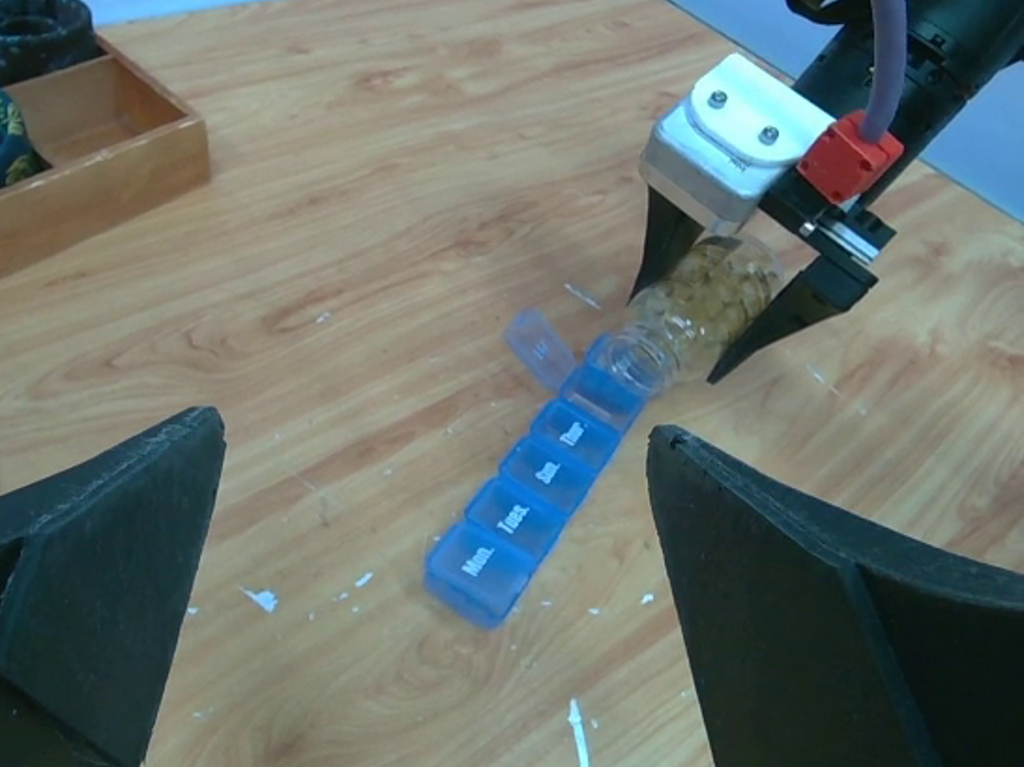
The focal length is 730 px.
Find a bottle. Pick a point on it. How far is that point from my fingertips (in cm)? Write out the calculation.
Where the fingertips would meet: at (432, 436), depth ≈ 14.9 cm
Bottle: at (693, 311), depth ≈ 34.2 cm
Forward = object depth − fingertip depth = 34.2 − 14.9 = 19.3 cm
Right of the fingertips ≈ 12.1 cm
Down from the fingertips ≈ -3.4 cm
Distance = √(forward² + right² + down²) = √(19.3² + 12.1² + (-3.4)²) = 23.0 cm
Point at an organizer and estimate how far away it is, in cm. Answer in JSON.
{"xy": [482, 567], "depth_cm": 29.1}
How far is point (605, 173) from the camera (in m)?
0.531
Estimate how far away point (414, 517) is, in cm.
33.4
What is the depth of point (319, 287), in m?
0.419
